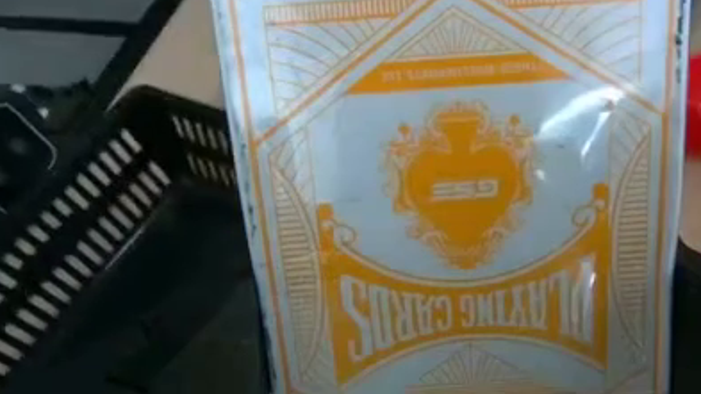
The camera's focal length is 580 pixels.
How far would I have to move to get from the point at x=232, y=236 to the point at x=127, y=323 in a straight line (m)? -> Straight line: 0.058 meters.
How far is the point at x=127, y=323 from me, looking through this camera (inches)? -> The depth is 10.5 inches.
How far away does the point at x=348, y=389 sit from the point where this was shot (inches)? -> 3.9 inches.
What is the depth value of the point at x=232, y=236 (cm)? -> Looks like 28.2 centimeters.
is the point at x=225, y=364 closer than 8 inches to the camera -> yep
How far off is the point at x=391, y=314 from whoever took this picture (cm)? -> It's about 9.4 centimeters away.
